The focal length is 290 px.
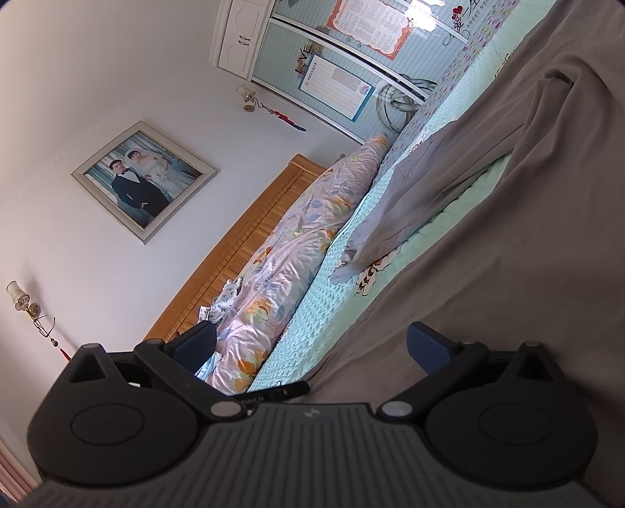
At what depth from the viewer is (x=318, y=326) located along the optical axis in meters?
0.511

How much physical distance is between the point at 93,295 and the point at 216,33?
8.551 ft

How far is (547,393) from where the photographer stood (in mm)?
48

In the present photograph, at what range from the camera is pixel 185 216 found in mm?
1722

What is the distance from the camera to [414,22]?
61.81 inches

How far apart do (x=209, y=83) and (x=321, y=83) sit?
1082 millimetres

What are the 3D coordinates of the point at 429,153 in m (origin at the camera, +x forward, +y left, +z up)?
(0.356, -0.154, 0.137)

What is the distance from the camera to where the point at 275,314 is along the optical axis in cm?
92.2

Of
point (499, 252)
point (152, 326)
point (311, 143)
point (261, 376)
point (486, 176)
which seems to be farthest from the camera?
point (311, 143)

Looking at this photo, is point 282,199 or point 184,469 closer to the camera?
point 184,469

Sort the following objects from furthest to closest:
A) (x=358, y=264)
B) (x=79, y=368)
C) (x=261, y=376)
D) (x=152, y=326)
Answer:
1. (x=152, y=326)
2. (x=261, y=376)
3. (x=358, y=264)
4. (x=79, y=368)

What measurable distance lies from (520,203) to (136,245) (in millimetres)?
1832

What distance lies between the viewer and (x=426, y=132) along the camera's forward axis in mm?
644

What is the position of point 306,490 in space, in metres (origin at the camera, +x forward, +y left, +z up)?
(0.036, 0.001, -0.038)

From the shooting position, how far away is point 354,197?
127.6 centimetres

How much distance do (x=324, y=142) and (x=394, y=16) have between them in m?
1.298

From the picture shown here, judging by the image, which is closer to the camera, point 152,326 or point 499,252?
point 499,252

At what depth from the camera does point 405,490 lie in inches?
1.35

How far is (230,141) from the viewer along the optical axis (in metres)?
2.111

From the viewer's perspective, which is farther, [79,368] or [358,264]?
[358,264]

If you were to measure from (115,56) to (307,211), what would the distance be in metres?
1.959

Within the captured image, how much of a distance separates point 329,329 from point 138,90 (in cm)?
265.6

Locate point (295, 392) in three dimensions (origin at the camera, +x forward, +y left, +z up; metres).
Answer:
(0.290, 0.022, -0.149)
